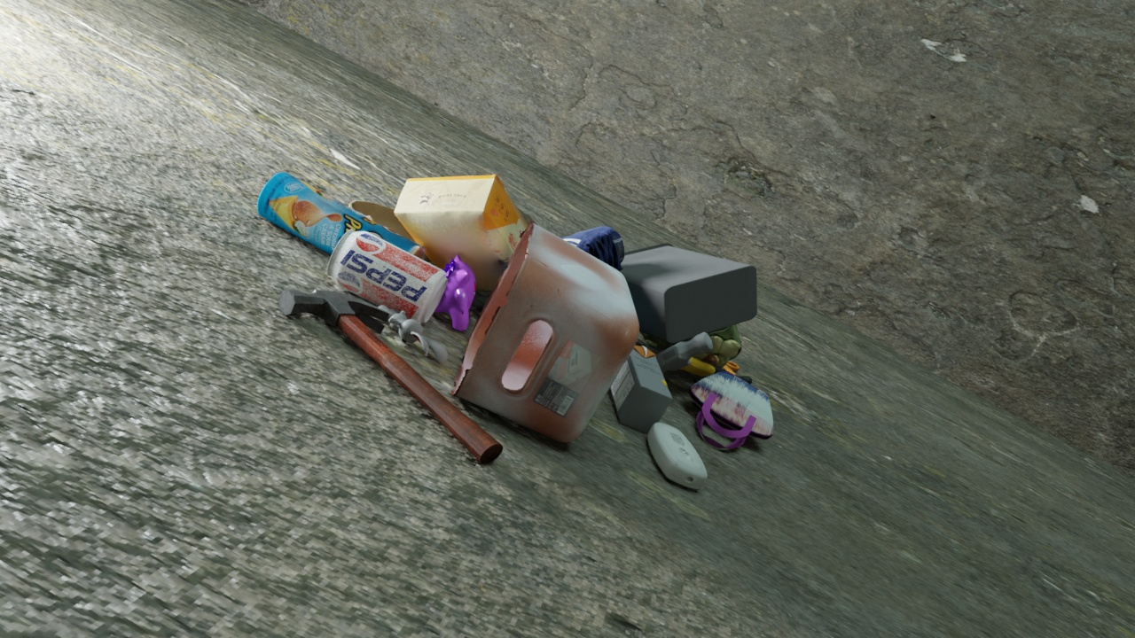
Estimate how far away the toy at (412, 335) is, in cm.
97.2
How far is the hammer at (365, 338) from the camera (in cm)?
86.5
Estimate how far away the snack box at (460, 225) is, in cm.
115.3
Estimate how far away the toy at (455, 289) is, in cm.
109.6
